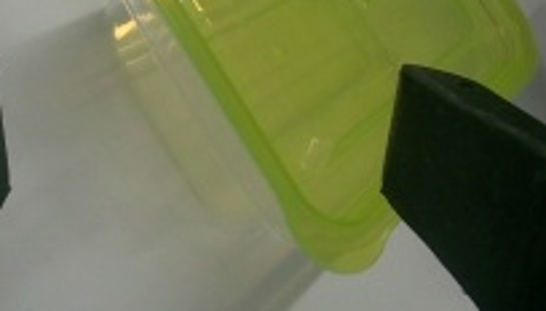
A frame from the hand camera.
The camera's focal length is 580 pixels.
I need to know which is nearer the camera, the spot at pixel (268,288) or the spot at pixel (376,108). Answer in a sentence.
The spot at pixel (268,288) is closer.
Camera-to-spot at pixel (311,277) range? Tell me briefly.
Estimated at 20.3cm.
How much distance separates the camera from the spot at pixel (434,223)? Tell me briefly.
Approximately 10.2cm.
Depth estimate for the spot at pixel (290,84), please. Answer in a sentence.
The camera is 21.4cm from the spot at pixel (290,84).
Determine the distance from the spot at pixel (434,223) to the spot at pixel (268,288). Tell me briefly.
About 9.8cm.
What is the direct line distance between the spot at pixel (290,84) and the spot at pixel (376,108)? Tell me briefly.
Looks like 4.0cm.
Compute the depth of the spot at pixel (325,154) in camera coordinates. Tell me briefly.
Maybe 21.6cm.
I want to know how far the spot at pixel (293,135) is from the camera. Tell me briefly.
Around 20.9cm.
